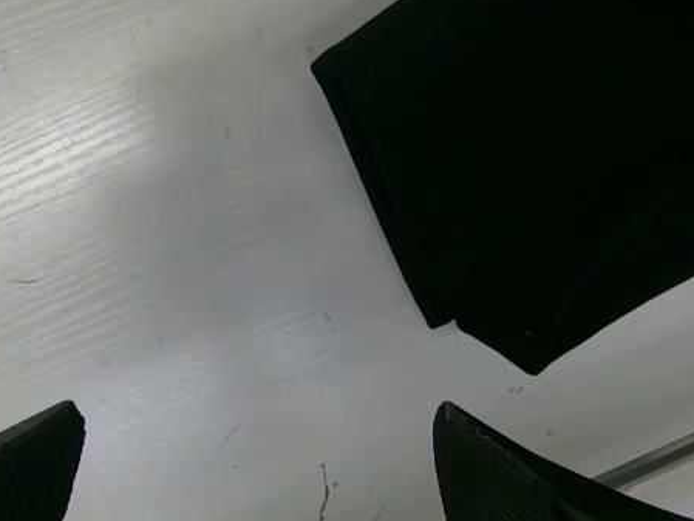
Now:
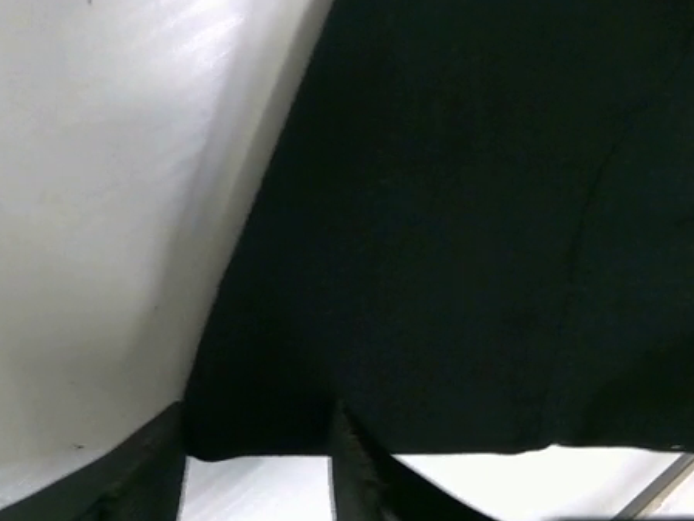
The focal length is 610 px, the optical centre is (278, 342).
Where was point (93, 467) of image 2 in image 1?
on the gripper
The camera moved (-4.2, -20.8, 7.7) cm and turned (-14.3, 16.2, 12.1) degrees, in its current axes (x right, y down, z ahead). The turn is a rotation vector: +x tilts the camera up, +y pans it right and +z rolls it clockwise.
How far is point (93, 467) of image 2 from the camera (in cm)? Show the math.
Same point in image 1: it moves with the camera, so can't triangulate
Depth by eye ≈ 10.0 cm
